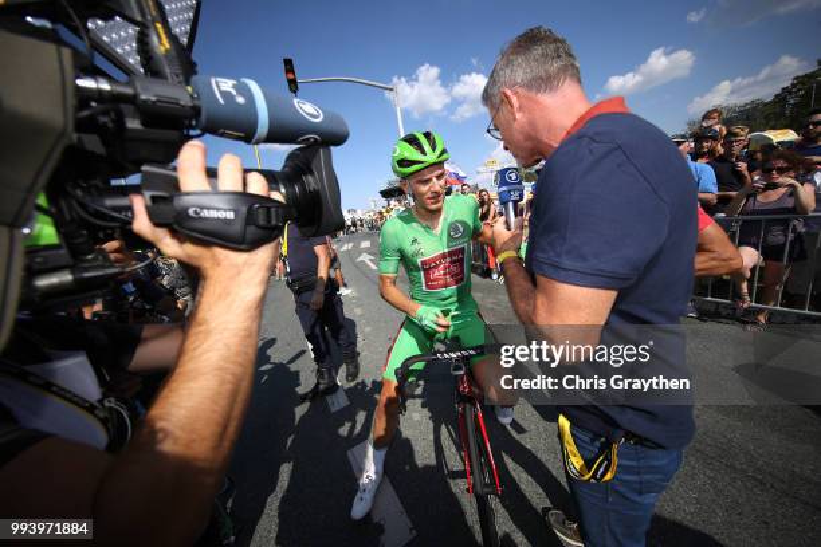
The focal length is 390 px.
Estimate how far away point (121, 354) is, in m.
1.099
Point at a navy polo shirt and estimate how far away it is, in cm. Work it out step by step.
Pixel: (620, 243)
Endpoints: (604, 114), (649, 439)
Span in pixels = √((649 - 604)² + (439 - 114)²) = 328 px
Actual span ≈ 71.4 cm
Distance = focal length × actual span / span in pixels = 390 × 71.4 / 328 = 84.9 cm
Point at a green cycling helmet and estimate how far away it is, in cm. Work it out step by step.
Pixel: (417, 153)
Endpoints: (391, 165), (443, 141)
Span in pixels = √((443 - 391)² + (165 - 141)²) = 57 px
Actual span ≈ 25.6 cm
Distance = focal length × actual span / span in pixels = 390 × 25.6 / 57 = 175.2 cm
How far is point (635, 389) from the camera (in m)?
0.963
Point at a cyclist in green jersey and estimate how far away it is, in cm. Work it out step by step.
Pixel: (431, 287)
Endpoints: (364, 515), (442, 140)
Span in pixels = √((442 - 364)² + (515 - 140)²) = 383 px
Actual span ≈ 172.0 cm
Distance = focal length × actual span / span in pixels = 390 × 172.0 / 383 = 175.1 cm
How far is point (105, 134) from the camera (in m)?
0.743
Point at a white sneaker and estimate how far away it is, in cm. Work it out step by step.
Pixel: (365, 495)
Endpoints: (354, 519), (374, 471)
Span in pixels = √((374 - 354)² + (519 - 471)²) = 52 px
Actual span ≈ 21.2 cm
Distance = focal length × actual span / span in pixels = 390 × 21.2 / 52 = 159.0 cm
